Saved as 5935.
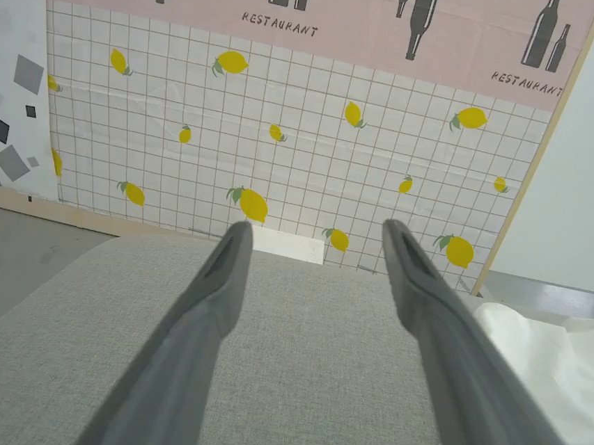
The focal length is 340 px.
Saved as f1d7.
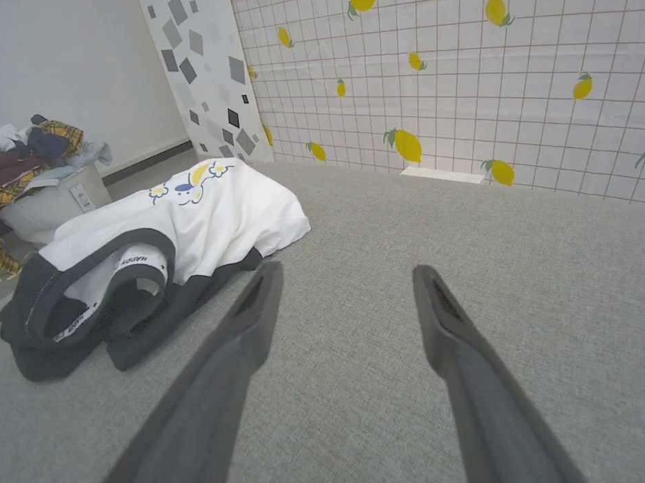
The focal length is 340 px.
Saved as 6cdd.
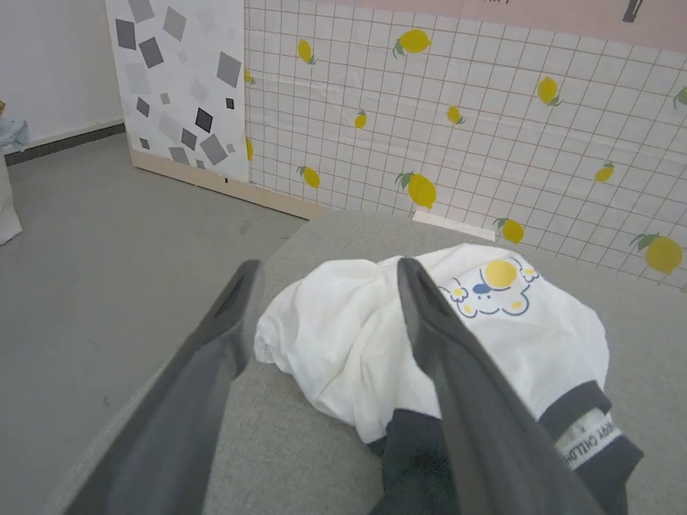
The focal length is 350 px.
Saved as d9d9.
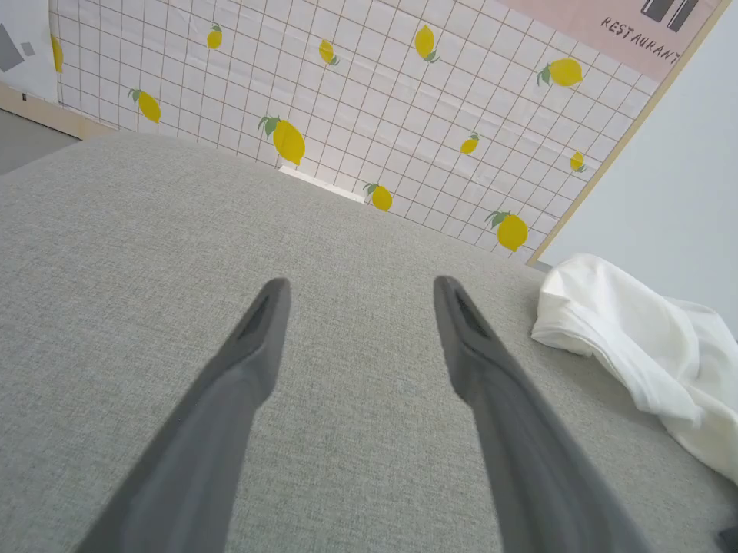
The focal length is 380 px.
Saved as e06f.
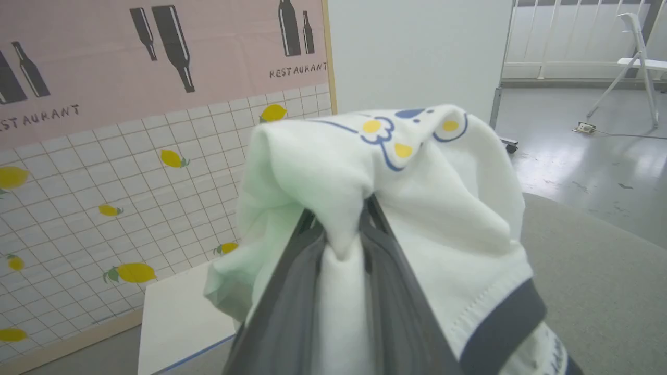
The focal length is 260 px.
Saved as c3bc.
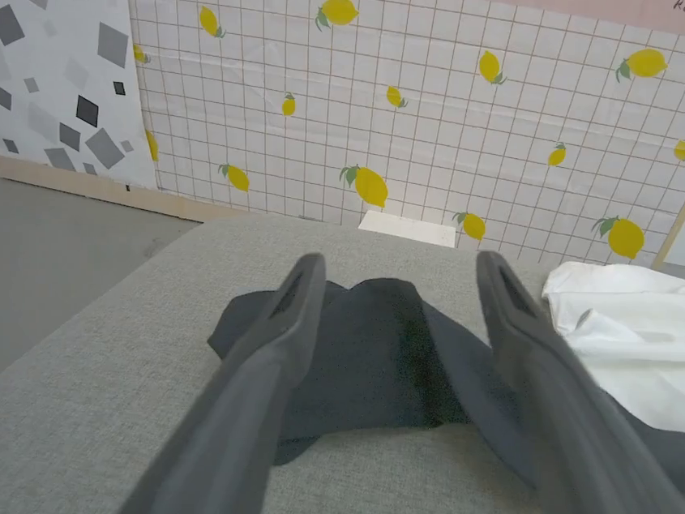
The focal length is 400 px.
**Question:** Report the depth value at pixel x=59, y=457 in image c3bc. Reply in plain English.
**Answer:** The z-distance from the camera to pixel x=59, y=457 in image c3bc is 8.7 inches.

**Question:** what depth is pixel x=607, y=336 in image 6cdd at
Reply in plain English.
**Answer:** The estimated depth of pixel x=607, y=336 in image 6cdd from the camera is 13.7 inches.

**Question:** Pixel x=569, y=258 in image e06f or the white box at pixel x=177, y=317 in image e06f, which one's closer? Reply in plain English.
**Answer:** Between the white box at pixel x=177, y=317 in image e06f and pixel x=569, y=258 in image e06f, the one closer to the camera is pixel x=569, y=258 in image e06f.

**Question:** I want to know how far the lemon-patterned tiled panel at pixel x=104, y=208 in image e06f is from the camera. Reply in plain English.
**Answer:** The camera sees the lemon-patterned tiled panel at pixel x=104, y=208 in image e06f at a depth of 24.4 inches.

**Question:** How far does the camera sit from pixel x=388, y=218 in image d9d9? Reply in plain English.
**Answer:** From where the picture was taken, pixel x=388, y=218 in image d9d9 is about 16.2 inches away.

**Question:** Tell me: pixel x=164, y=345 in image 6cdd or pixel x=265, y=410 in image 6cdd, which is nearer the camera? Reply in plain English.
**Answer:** Of pixel x=164, y=345 in image 6cdd and pixel x=265, y=410 in image 6cdd, the camera is closer to pixel x=265, y=410 in image 6cdd.

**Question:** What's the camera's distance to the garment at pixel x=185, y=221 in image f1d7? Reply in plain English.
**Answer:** The camera sees the garment at pixel x=185, y=221 in image f1d7 at a depth of 10.9 inches.

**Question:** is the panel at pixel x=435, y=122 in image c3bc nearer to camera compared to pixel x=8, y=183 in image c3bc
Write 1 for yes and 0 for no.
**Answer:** 1

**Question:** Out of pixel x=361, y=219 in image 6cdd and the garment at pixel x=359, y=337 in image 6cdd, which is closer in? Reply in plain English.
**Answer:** Out of pixel x=361, y=219 in image 6cdd and the garment at pixel x=359, y=337 in image 6cdd, closest to the camera is the garment at pixel x=359, y=337 in image 6cdd.

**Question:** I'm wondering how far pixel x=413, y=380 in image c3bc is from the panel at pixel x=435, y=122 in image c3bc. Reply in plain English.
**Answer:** The distance separating the panel at pixel x=435, y=122 in image c3bc and pixel x=413, y=380 in image c3bc is roughly 28.1 inches.

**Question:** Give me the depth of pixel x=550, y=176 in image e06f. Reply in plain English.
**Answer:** In camera coordinates, pixel x=550, y=176 in image e06f has a depth of 53.3 inches.

